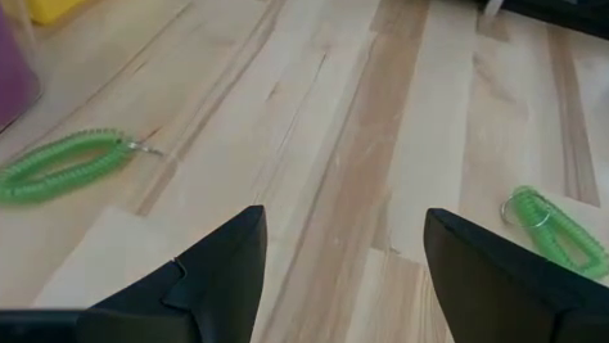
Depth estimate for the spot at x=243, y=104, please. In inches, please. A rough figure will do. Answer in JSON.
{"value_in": 11}
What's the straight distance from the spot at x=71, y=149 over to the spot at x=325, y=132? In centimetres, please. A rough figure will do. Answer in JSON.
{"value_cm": 14}
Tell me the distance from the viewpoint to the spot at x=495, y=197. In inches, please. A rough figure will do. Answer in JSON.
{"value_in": 10}
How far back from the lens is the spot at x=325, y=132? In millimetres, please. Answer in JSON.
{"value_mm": 262}
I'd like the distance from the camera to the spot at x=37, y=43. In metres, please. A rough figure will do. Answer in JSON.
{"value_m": 0.28}
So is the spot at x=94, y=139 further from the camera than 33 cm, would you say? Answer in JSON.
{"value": false}
